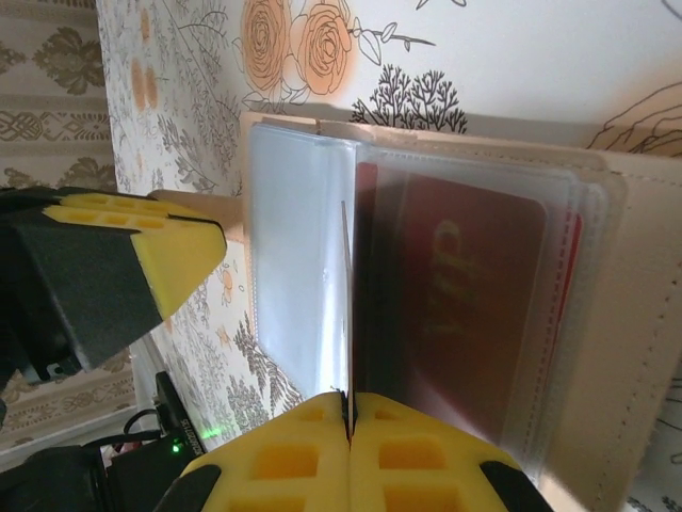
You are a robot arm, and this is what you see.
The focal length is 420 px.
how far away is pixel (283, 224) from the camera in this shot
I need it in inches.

The camera is 6.2 inches from pixel (283, 224).

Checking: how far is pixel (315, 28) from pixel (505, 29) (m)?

It's about 0.069 metres.

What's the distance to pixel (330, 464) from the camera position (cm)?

Depth: 6.3 centimetres.

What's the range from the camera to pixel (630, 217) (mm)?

65 millimetres from the camera.

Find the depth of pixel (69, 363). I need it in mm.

Roughly 160 millimetres from the viewpoint.

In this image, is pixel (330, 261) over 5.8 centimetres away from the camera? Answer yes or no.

Yes

